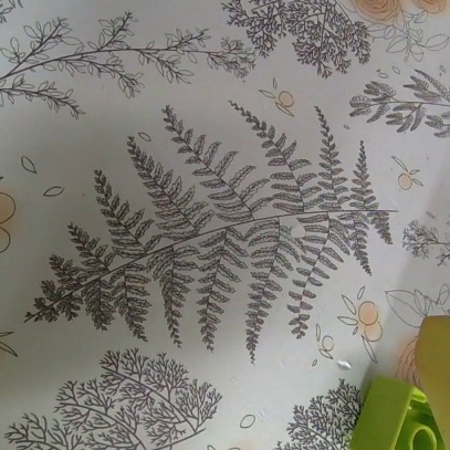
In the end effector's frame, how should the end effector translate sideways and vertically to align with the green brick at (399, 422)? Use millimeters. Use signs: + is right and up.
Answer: [73, -74]
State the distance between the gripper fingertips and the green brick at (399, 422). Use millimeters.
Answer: 109
